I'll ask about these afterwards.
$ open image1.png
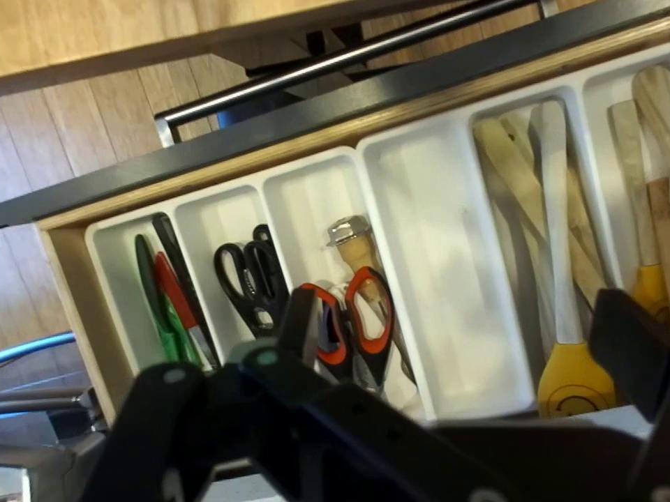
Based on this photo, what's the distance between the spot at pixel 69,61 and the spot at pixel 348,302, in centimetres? roughly 30 centimetres
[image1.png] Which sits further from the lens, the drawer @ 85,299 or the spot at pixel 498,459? the drawer @ 85,299
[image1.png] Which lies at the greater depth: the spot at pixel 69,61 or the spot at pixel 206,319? the spot at pixel 206,319
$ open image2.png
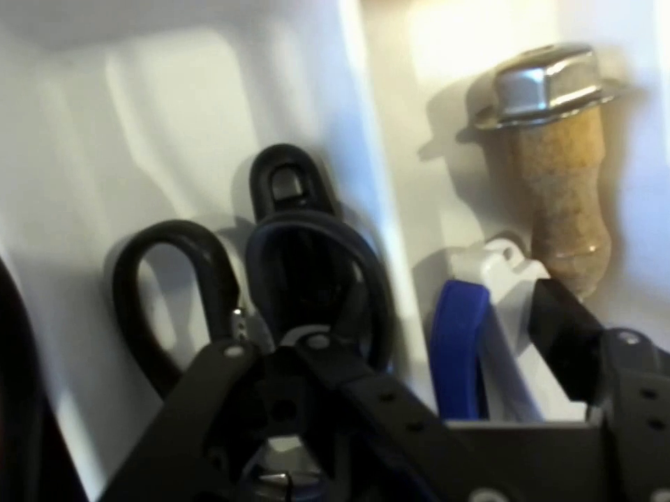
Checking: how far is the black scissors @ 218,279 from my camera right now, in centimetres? roughly 15 centimetres
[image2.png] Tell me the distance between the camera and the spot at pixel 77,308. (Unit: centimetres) roughly 14 centimetres
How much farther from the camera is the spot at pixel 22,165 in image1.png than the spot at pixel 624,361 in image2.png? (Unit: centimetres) 137 centimetres
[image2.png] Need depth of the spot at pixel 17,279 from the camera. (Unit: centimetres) roughly 12 centimetres
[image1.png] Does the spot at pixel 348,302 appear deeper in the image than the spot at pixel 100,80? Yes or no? no
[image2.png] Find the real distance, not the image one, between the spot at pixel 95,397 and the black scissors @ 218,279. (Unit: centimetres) roughly 4 centimetres
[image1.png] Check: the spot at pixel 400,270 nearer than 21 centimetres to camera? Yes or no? no
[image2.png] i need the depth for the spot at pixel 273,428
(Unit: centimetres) roughly 11 centimetres
